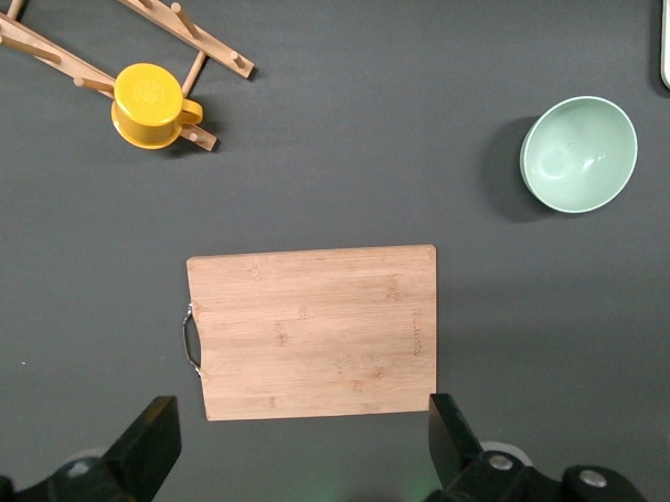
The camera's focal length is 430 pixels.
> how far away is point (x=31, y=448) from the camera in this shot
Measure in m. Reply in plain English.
It's about 0.623 meters away.
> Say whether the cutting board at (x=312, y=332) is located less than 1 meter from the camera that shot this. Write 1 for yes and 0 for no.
1
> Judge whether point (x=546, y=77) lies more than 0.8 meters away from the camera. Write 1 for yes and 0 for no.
0
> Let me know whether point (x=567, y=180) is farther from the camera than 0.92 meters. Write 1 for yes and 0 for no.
0
